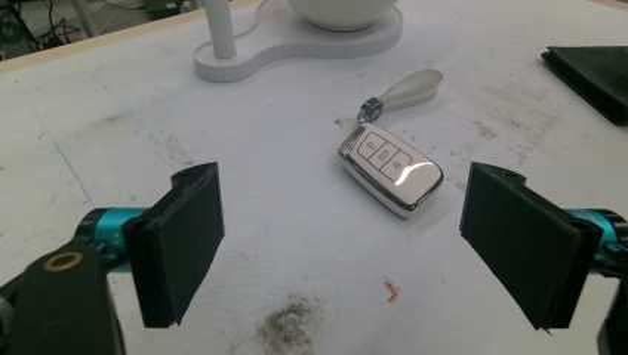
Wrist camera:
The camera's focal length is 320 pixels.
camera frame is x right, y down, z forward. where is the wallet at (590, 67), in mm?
(257, -103, 297)
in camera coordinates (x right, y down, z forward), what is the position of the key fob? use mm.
(48, -4, 197)
